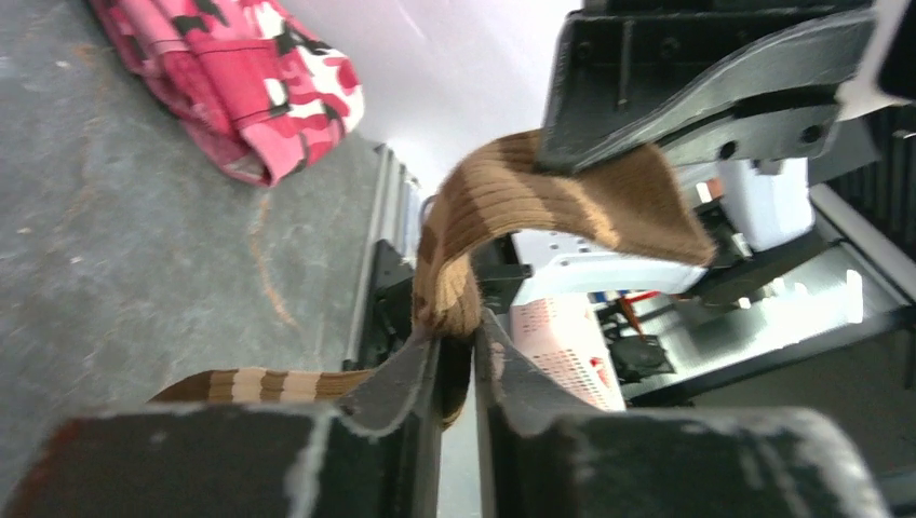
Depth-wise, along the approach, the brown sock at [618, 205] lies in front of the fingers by 1.8 centimeters.
